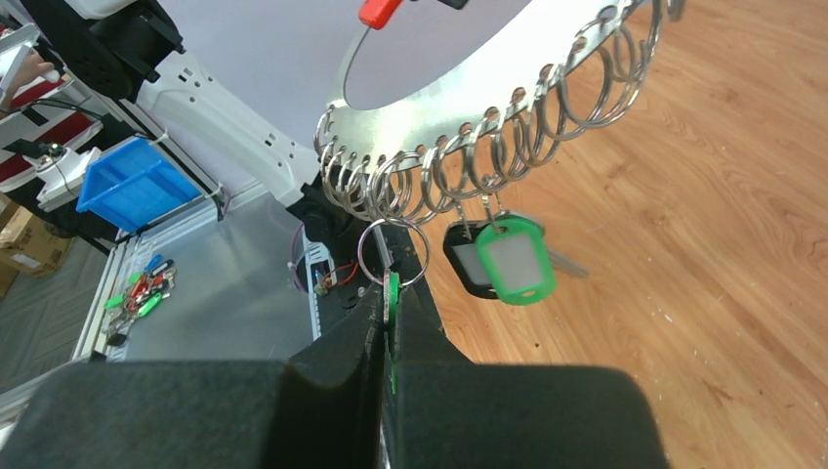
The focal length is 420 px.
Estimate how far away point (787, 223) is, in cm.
41.9
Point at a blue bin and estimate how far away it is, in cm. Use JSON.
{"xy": [136, 188], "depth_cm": 84.7}
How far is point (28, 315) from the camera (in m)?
2.49
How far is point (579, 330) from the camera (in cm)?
43.0
